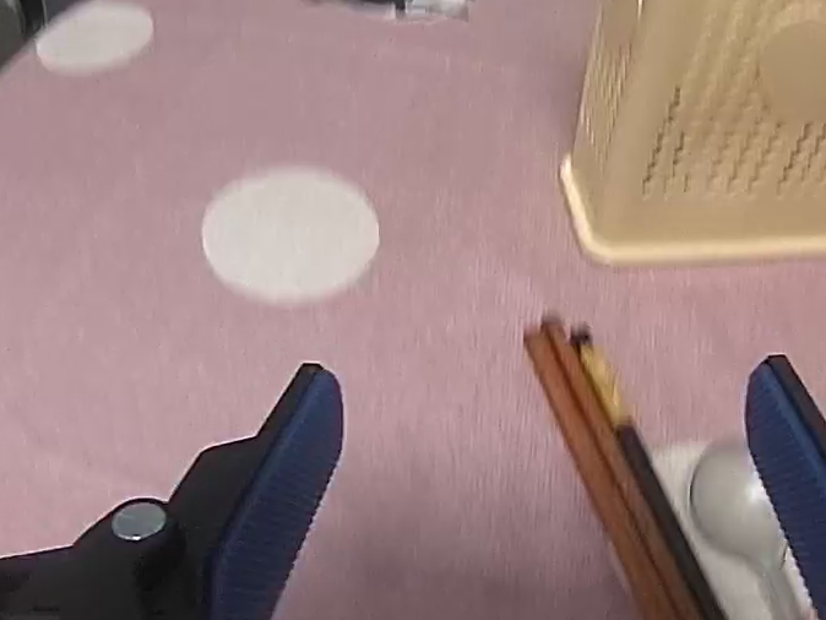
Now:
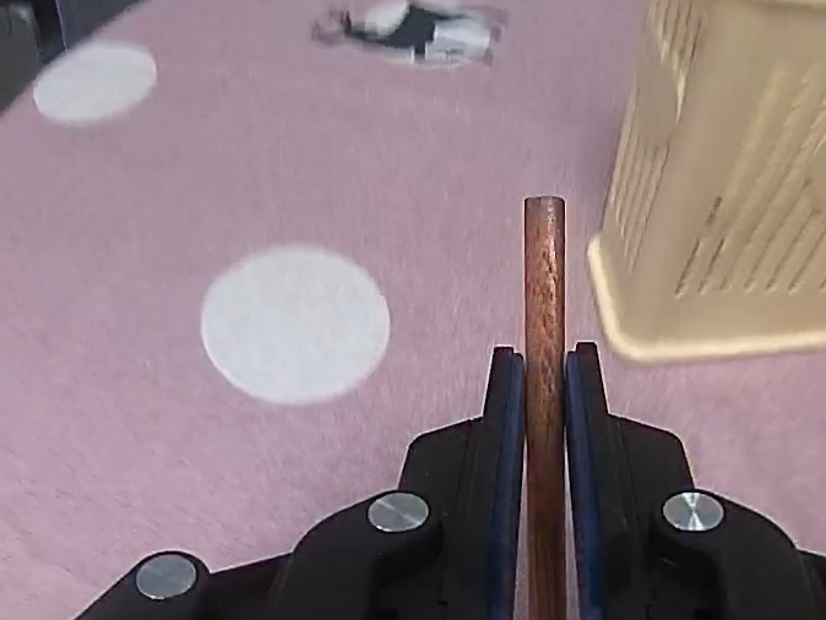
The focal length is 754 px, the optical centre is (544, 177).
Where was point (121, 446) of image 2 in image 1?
[127, 344]
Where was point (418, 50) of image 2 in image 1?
[399, 7]
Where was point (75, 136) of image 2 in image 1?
[77, 82]
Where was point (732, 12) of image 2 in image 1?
out of view
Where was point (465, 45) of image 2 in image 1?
[442, 3]
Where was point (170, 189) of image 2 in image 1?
[171, 124]
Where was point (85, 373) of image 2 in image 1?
[91, 282]
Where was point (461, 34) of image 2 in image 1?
out of view
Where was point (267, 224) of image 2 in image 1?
[263, 151]
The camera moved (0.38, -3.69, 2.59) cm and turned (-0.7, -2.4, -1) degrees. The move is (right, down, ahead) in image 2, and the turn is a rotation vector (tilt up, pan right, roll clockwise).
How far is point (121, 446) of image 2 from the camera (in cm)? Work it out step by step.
Same point in image 1: (127, 344)
Lens distortion: too large to triangulate
Depth: about 21.1 cm
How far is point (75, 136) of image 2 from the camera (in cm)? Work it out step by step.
Same point in image 1: (77, 82)
Lens distortion: too large to triangulate
Depth: about 31.4 cm
